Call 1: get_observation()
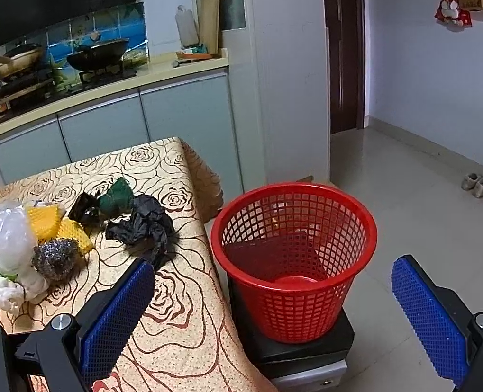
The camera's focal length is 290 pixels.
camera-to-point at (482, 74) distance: 118.9 cm
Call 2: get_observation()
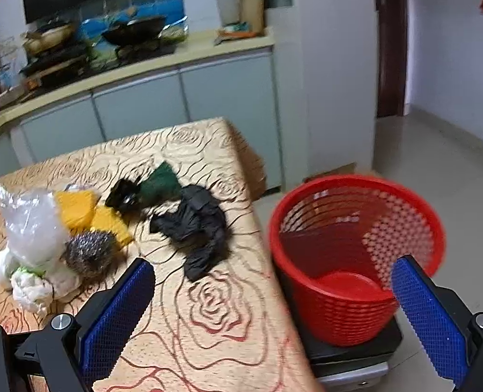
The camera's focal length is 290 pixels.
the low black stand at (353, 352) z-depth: 36.4 cm
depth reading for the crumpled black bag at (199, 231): 29.2 cm
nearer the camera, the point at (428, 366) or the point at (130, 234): The point at (130, 234)
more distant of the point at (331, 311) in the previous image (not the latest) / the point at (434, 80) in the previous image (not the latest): The point at (434, 80) in the previous image (not the latest)
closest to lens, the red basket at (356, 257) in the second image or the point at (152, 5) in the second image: The red basket at (356, 257) in the second image
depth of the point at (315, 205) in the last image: 40.1 cm
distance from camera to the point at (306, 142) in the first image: 116.1 cm
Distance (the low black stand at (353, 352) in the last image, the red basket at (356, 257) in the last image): 15.8 cm
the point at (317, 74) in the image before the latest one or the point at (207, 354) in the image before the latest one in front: The point at (207, 354) in the image before the latest one
